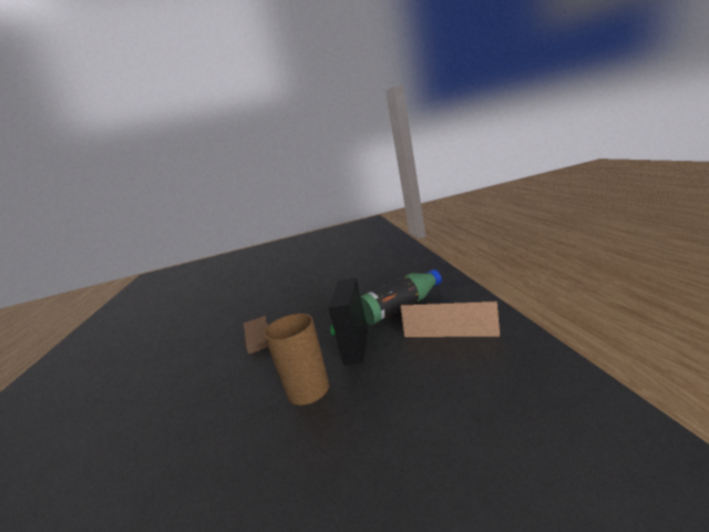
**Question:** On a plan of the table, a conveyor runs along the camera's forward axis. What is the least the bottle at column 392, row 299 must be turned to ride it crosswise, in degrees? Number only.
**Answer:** 31

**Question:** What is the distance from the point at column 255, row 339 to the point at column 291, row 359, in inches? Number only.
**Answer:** 8.6

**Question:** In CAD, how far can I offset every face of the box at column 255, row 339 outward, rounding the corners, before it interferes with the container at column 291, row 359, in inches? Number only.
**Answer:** 5.1

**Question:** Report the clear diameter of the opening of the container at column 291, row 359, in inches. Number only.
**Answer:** 2.4

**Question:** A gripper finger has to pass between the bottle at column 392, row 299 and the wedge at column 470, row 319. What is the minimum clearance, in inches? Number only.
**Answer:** 1.9

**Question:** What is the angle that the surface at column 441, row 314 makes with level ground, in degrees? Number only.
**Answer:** 78

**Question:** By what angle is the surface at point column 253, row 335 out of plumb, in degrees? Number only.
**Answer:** 90

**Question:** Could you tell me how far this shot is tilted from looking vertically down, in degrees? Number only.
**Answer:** 71

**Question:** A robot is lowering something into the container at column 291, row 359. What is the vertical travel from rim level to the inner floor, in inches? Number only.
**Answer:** 3.8

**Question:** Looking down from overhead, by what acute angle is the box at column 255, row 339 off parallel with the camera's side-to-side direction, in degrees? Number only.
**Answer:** 70

